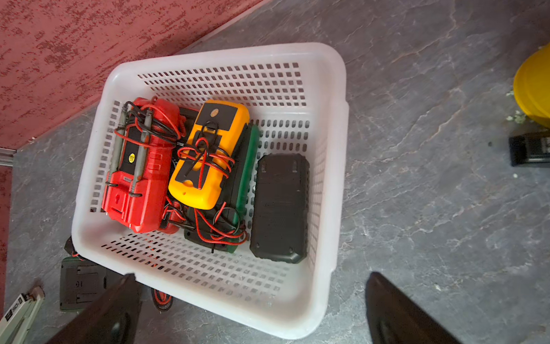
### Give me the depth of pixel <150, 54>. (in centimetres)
About 43.9 cm

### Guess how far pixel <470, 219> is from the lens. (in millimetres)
About 279 mm

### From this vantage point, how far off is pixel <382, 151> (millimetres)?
About 310 mm

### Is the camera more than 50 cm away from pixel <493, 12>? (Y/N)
N

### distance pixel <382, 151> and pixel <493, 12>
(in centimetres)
About 19.5 cm

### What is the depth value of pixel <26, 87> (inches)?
About 16.2 in

